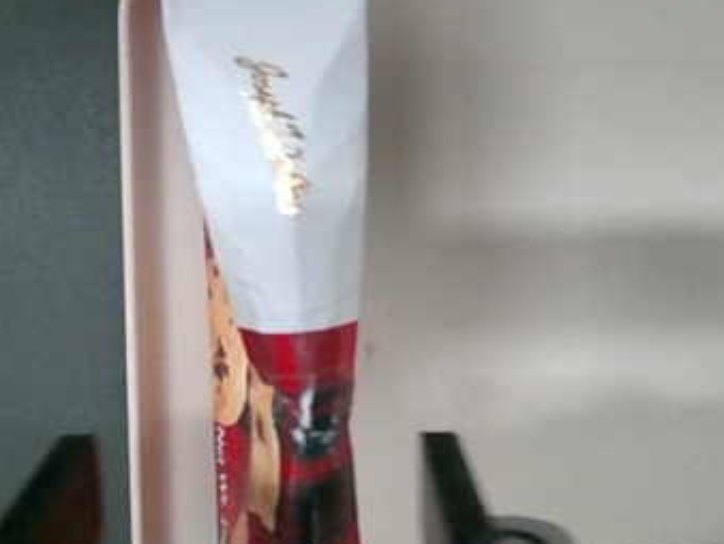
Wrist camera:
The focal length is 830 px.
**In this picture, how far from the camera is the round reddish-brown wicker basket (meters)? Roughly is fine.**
no round reddish-brown wicker basket in view

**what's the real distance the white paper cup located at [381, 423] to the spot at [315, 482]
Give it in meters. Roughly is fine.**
no white paper cup visible

